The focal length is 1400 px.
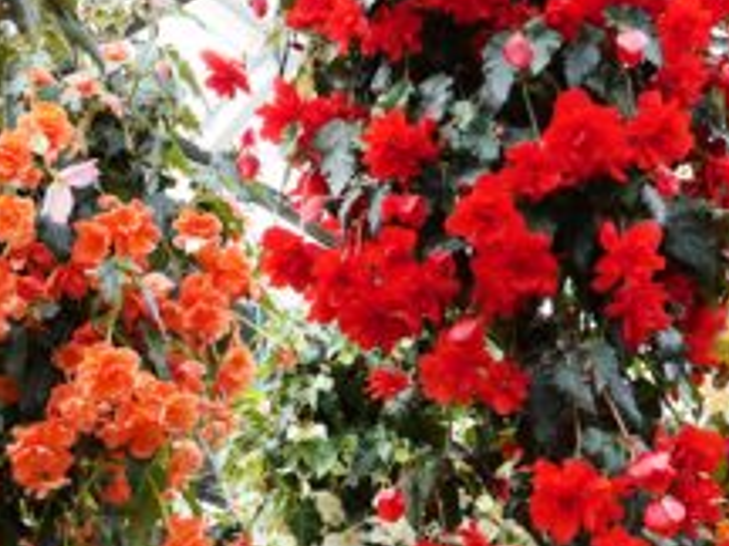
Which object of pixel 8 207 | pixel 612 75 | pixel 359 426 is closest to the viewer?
pixel 612 75

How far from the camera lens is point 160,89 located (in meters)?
1.88

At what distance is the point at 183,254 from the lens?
1.80m

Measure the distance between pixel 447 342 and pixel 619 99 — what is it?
255 mm

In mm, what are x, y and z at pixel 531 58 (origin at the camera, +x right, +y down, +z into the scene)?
(129, -170, 1180)

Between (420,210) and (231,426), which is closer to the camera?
(420,210)

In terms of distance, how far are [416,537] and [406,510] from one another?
1.2 inches

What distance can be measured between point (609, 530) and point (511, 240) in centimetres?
23

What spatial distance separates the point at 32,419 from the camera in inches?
61.4

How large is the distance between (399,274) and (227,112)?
4.01 meters

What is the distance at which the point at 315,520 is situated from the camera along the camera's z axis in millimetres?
2128

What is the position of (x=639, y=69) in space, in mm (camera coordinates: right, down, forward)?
(227, -170, 1263)

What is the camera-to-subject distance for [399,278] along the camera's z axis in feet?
3.74

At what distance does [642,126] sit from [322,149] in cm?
30

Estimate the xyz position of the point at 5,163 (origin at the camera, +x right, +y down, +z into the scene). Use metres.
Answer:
(-0.41, -0.13, 1.58)

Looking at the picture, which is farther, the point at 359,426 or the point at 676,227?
the point at 359,426

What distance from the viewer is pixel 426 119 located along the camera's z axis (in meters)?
1.22

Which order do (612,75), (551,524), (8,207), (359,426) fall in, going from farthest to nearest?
(359,426)
(8,207)
(612,75)
(551,524)

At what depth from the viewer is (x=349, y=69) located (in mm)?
1353

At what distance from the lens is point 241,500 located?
3.14 metres

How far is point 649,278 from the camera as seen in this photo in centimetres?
114

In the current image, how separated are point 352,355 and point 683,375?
35.6 inches

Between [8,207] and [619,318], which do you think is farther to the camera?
[8,207]
